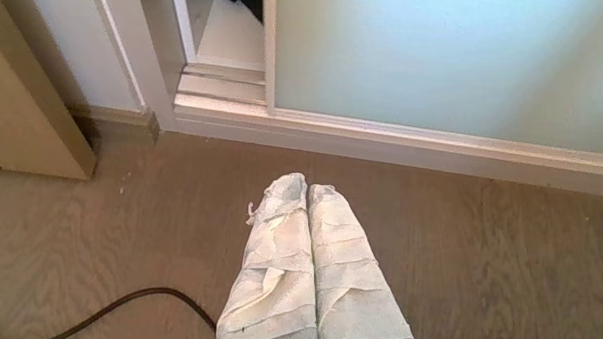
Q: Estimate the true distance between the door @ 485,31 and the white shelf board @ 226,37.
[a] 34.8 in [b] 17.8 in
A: [b]
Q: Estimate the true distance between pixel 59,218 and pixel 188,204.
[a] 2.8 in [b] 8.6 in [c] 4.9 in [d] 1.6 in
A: [b]
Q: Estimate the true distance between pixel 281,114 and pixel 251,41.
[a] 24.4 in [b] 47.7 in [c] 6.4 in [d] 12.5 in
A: [c]
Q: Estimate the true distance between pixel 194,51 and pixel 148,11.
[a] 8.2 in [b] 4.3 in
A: [a]
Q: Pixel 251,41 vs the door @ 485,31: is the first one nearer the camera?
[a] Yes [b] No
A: [b]
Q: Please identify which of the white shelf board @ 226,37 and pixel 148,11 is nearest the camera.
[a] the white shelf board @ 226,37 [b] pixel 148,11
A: [b]
